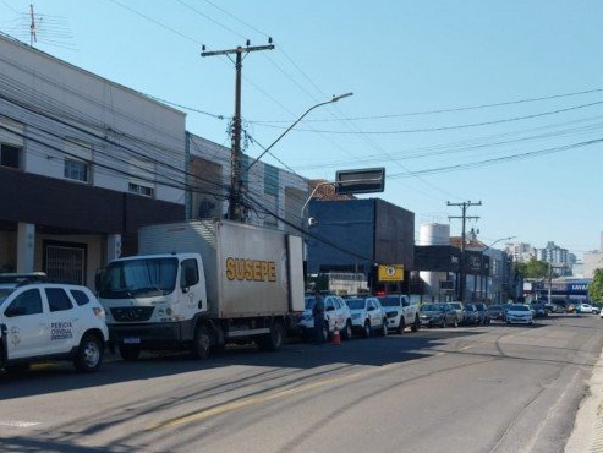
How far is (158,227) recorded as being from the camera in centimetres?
2187

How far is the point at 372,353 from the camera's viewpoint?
24.0 m

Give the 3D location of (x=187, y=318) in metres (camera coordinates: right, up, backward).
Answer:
(-2.65, -2.15, -19.82)

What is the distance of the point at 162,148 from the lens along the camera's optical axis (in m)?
31.0

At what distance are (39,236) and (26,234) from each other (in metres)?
3.51

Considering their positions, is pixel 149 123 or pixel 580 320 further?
pixel 580 320

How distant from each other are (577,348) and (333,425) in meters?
22.3

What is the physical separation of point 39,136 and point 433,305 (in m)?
30.3

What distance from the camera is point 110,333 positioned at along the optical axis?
1974 centimetres

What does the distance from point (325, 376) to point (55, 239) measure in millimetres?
14845

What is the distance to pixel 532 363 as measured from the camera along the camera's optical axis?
2321cm

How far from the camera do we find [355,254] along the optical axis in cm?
5722

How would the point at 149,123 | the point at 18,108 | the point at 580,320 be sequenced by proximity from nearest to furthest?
the point at 18,108 < the point at 149,123 < the point at 580,320

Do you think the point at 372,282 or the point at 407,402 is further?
the point at 372,282

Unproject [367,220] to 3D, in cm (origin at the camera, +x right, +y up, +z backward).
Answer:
(450, 37, -5944)

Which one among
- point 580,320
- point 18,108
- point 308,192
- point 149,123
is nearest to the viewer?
point 18,108

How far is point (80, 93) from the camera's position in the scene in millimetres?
26491

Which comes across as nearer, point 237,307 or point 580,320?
point 237,307

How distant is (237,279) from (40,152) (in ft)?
25.8

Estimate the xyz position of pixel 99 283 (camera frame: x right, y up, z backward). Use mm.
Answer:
(-4918, -1387, -20575)

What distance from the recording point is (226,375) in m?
16.6

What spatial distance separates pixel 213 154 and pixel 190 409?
952 inches

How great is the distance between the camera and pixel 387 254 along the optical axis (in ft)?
203
